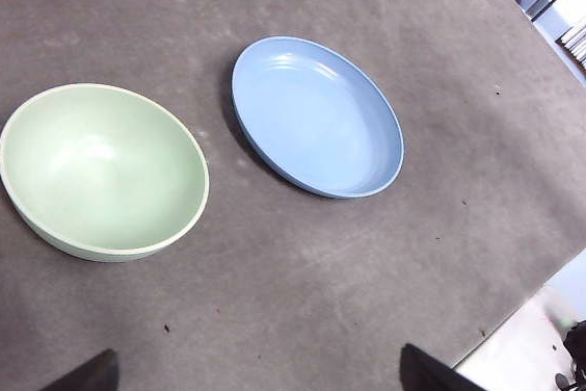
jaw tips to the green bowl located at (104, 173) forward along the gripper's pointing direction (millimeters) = 256
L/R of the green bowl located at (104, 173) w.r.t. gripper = left
